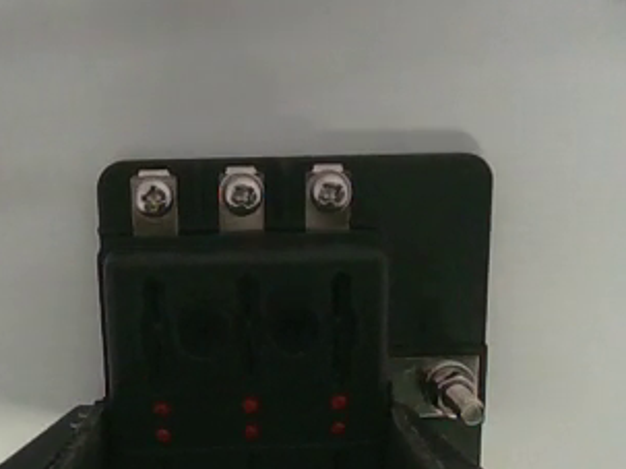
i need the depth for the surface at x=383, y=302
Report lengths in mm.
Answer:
134
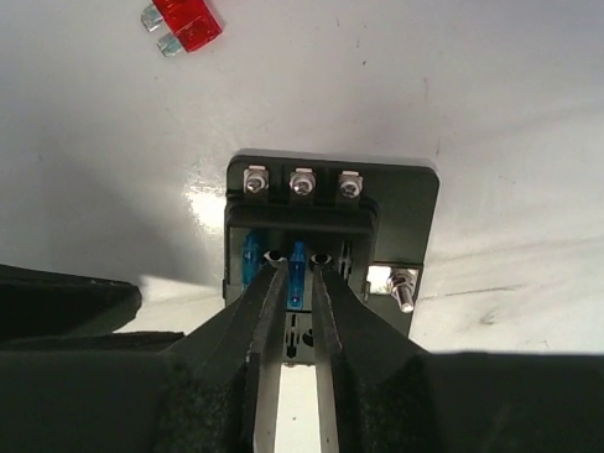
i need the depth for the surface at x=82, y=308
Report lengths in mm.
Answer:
167
